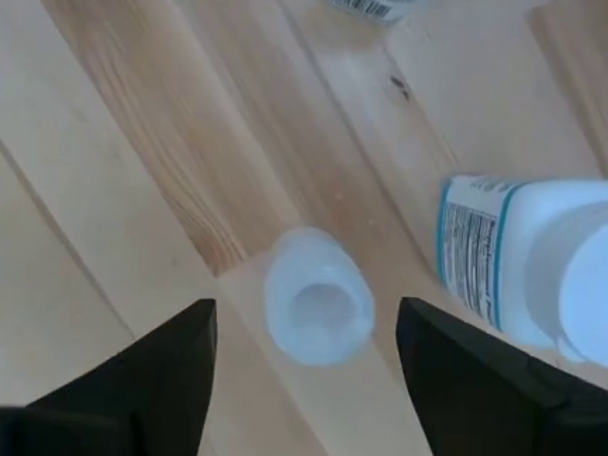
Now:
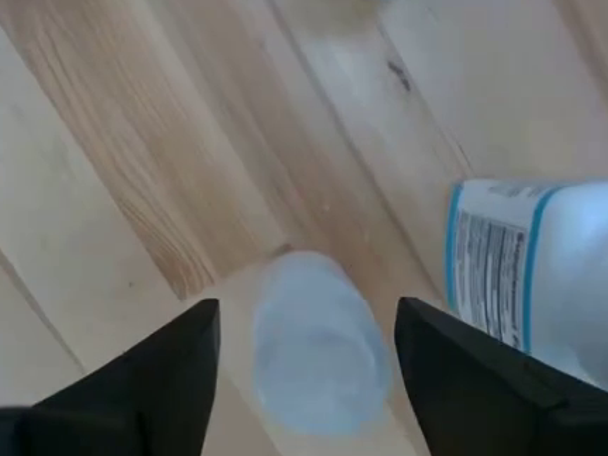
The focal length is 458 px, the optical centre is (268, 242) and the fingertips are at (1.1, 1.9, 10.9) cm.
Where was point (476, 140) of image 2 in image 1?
[463, 142]
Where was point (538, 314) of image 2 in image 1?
[505, 283]
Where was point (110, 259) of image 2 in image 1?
[156, 240]
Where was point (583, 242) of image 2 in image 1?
[538, 228]
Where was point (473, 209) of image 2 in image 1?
[458, 200]
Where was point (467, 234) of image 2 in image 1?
[454, 221]
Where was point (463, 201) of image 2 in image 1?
[451, 194]
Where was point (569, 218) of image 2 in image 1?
[527, 209]
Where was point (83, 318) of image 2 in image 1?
[133, 291]
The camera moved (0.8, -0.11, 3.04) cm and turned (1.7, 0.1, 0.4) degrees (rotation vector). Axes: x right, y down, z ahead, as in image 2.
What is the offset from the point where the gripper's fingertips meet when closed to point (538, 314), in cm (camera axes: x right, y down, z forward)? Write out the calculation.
In image 1: (505, 283)
Lens distortion: small
Corrected for the turn = (505, 283) rotated by (-1.7, -0.1, -0.4) degrees = (505, 295)
Parallax in x = 505 - 538 = -33 px
Pixels from centre = 505 - 268 = 237 px
Depth = (focal length × move right - pixels from centre × move ahead) / parallax = (458 × 0.8 - 237 × 3.04) / (-33) = (366.4 - 720.48) / (-33) = -354.08 / (-33) = 10.7 cm
Right of the camera = (x - centre x) × depth / focal length = (538 - 268) × 10.7 / 458 = 6.3 cm
Down from the camera = (y - centre y) × depth / focal length = (314 - 242) × 10.7 / 458 = 1.7 cm
From the fingertips = (right, down, depth) - fingertips = (6.3, 1.7, 10.7) - (1.1, 1.9, 10.9) = (5.2, -0.2, -0.2) cm
Between the fingers? no
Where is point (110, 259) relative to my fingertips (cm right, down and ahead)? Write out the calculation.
In image 1: (156, 240)
Lens distortion: small
Corrected for the turn = (156, 240) rotated by (-1.7, -0.1, -0.4) degrees = (155, 254)
Parallax in x = 155 - 110 = 45 px
Pixels from centre = 155 - 268 = -113 px
Depth = (focal length × move right - pixels from centre × move ahead) / parallax = (458 × 0.8 - (-113) × 3.04) / 45 = (366.4 - (-343.52)) / 45 = 709.92 / 45 = 15.8 cm
Right of the camera = (x - centre x) × depth / focal length = (110 - 268) × 15.8 / 458 = -5.5 cm
Down from the camera = (y - centre y) × depth / focal length = (259 - 242) × 15.8 / 458 = 0.6 cm
From the fingertips = (right, down, depth) - fingertips = (-5.5, 0.6, 15.8) - (1.1, 1.9, 10.9) = (-6.6, -1.3, 4.9) cm
Between the fingers? no
